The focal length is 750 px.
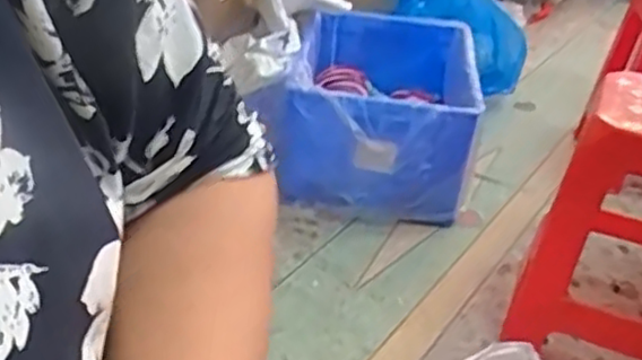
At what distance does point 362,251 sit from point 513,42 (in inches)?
39.65

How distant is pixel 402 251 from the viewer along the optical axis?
5.433 ft

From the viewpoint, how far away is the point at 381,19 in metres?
1.928

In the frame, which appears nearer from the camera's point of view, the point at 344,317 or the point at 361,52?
the point at 344,317

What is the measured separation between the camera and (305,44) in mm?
1779

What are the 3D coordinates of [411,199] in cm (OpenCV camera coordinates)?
(19.2, 4.1, 158.5)

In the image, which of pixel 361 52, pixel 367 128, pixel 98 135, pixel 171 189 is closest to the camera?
pixel 98 135

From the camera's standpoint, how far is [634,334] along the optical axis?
1262 millimetres

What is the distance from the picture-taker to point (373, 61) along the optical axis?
6.351 ft

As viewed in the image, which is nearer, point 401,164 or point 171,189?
point 171,189

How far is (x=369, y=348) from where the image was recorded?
4.345 ft

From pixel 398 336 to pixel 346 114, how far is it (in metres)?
0.454

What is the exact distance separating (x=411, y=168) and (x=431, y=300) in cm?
30.1

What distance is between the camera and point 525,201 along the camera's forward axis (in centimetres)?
168.8

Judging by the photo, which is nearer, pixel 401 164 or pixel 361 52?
pixel 401 164

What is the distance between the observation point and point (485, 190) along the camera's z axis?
179.9cm

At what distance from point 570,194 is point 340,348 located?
543 mm

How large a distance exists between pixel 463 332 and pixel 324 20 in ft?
2.998

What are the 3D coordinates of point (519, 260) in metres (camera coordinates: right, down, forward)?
(0.416, 0.168, 1.568)

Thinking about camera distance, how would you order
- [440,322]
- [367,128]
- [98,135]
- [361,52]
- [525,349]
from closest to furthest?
1. [98,135]
2. [525,349]
3. [440,322]
4. [367,128]
5. [361,52]

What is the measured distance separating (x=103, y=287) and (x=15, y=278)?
6.5 centimetres

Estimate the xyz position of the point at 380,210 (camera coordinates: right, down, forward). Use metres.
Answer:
(0.125, 0.064, 1.583)

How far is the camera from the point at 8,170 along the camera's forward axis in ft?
0.717
